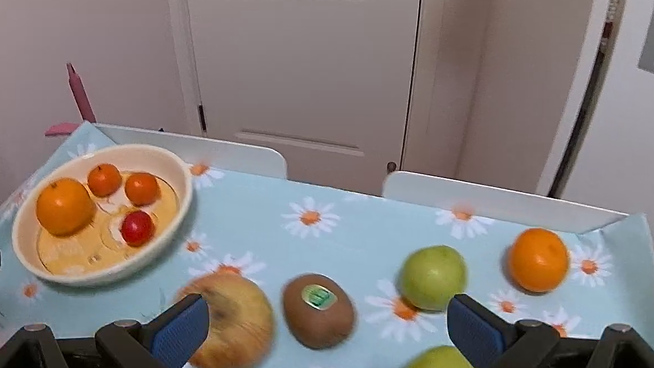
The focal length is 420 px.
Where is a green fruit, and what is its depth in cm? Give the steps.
Pixel: (435, 272)
Endpoints: (408, 300), (457, 252)
Span in the image = sqrt((457 - 408)^2 + (300 - 252)^2) = 69 px
Physical span ≈ 5.3 cm
Depth = focal length * physical span / span in the image = 420 * 5.3 / 69 = 32.3 cm
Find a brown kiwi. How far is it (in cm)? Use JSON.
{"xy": [320, 317], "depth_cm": 28.3}
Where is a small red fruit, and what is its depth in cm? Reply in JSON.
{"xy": [138, 226], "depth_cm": 35.5}
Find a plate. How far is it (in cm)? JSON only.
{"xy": [131, 158], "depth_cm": 44.2}
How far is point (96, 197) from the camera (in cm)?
41.6
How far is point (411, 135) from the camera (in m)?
1.364
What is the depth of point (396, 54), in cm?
118.9
